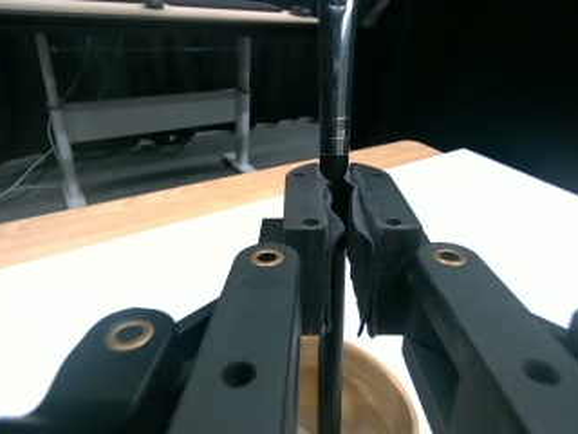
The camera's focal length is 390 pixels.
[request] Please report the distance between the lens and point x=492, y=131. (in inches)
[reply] Close to 40 inches.
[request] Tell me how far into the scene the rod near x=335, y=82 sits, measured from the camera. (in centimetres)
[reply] 9 centimetres from the camera.
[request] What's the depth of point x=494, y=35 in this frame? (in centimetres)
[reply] It's 99 centimetres away.
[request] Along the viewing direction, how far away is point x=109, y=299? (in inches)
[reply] Estimated at 11 inches.
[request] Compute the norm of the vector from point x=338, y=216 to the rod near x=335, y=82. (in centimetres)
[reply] About 3 centimetres apart.
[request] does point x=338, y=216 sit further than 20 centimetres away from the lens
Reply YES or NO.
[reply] NO
